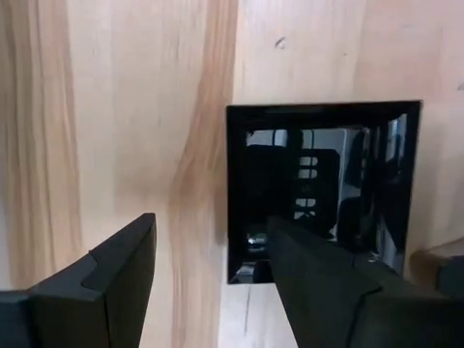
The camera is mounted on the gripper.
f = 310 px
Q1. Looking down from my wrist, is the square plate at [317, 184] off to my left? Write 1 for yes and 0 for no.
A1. 0

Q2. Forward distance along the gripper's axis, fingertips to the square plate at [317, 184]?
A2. ~0.5 in

